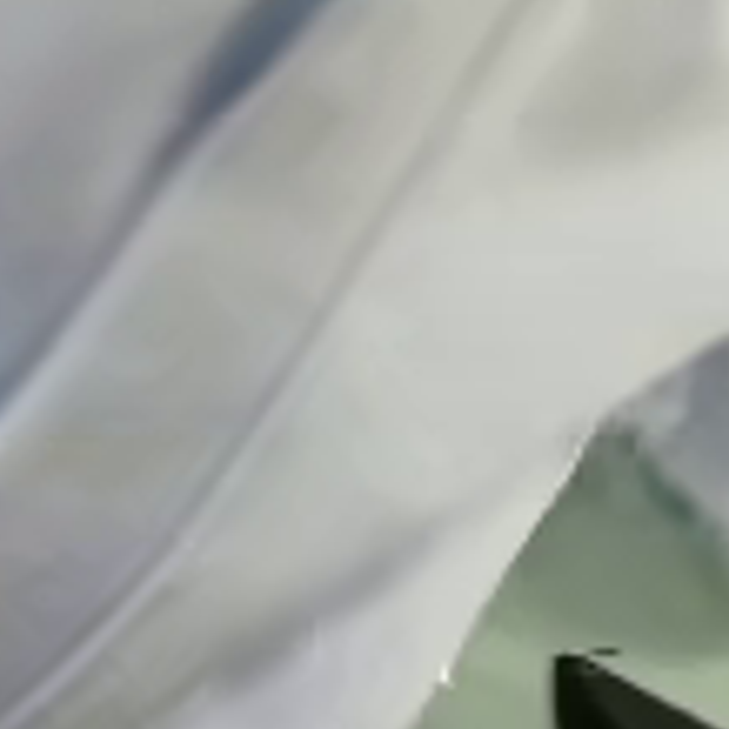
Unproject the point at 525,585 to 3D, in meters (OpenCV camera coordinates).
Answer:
(0.024, 0.033, 0.242)

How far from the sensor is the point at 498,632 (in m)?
0.240

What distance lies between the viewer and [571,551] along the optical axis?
0.247 meters

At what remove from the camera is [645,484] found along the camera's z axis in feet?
0.834

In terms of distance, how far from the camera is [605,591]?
25.6 centimetres

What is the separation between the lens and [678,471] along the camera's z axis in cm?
25.8

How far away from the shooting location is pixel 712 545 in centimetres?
27.2

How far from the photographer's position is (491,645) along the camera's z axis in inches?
9.45

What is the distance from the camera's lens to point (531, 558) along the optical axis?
0.241 m

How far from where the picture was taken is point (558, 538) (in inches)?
9.59
